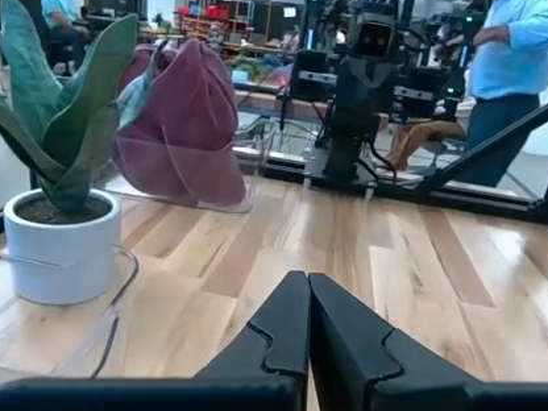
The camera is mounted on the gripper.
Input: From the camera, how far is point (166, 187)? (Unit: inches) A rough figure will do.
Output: 23
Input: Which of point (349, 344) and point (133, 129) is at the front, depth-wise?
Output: point (349, 344)
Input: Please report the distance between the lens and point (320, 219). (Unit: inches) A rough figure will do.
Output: 21
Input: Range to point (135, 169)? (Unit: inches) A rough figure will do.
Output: 23
